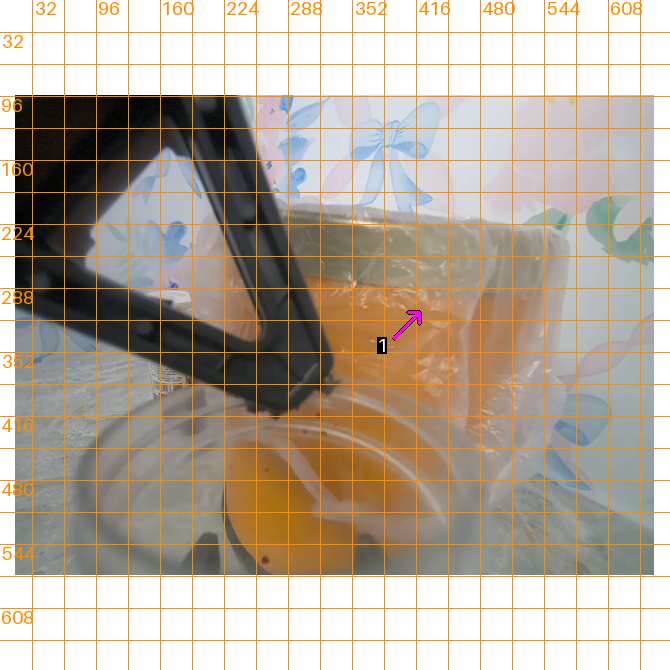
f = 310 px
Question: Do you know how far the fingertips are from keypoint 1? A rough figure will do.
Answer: It's 0.11 metres.

